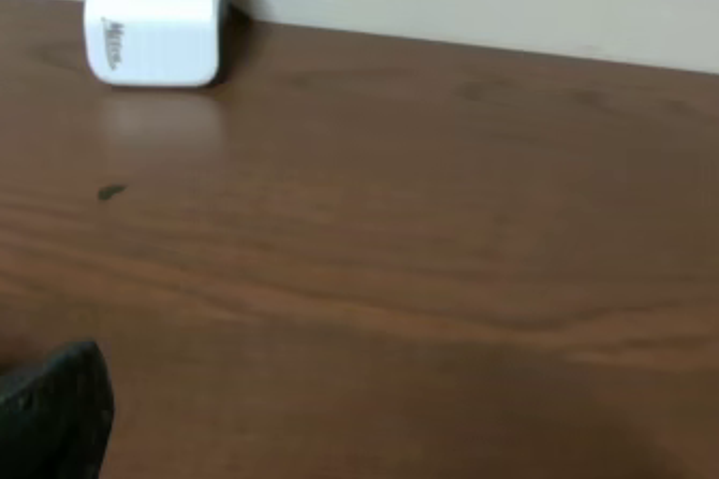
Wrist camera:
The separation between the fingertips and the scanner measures 43.0 cm.
